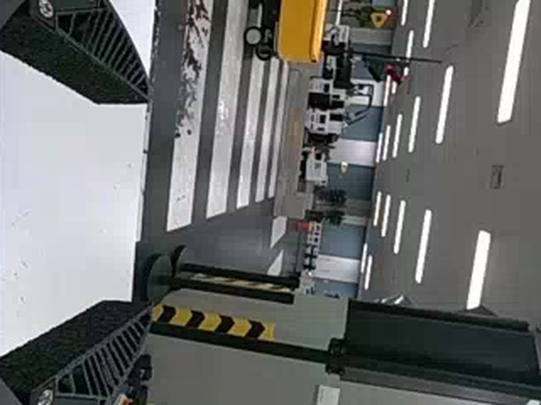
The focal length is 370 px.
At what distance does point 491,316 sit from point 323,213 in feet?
39.85

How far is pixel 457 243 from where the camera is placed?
4.51 m

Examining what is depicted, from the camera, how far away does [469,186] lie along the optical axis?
14.383ft

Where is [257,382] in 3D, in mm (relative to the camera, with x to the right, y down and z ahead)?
(-76, 1090, 2223)

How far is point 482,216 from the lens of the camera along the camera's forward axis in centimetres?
388.8

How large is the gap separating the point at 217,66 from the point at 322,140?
7.52 meters

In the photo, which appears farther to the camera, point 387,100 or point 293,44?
point 387,100

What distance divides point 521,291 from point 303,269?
1086.8 cm

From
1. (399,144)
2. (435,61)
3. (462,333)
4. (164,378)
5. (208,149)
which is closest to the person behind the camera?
(462,333)

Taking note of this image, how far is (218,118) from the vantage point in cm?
314.3

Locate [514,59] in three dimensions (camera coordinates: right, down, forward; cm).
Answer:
(245.1, -143.7, 353.5)

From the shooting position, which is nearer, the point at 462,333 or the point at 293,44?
the point at 462,333

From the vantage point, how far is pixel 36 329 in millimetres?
416

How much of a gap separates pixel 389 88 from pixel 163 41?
1145.1 cm

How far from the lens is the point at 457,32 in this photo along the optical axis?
18.610 ft

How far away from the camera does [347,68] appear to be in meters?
9.32

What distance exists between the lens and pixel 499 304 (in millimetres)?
3242

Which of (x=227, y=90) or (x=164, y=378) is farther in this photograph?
(x=227, y=90)

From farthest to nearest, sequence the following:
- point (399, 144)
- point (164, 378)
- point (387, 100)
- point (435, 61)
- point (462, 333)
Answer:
point (387, 100)
point (399, 144)
point (435, 61)
point (164, 378)
point (462, 333)

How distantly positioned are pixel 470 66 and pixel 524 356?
4.70 meters

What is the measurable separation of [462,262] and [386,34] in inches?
446.61

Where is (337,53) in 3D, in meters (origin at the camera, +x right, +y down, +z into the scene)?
(1.557, -3.489, 8.451)

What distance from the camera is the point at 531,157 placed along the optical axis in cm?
302.7
